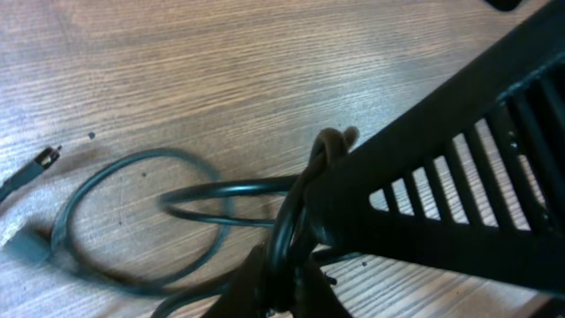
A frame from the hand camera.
Between the spot at (53, 287) and the spot at (387, 250), the one lying at greater depth is the spot at (53, 287).
Along the camera's viewing axis, the spot at (222, 200) is two hundred ten millimetres out.
Looking at the spot at (457, 102) and the spot at (87, 177), the one further back is the spot at (87, 177).
The actual distance between the spot at (87, 177) and the spot at (387, 250) is close to one hundred eighty-five millimetres.
In camera coordinates, the spot at (263, 154) has a depth of two hundred twenty millimetres.
The distance of the spot at (457, 102) from the spot at (379, 94) is about two hundred fourteen millimetres.
The spot at (379, 94) is at a depth of two hundred sixty-one millimetres.
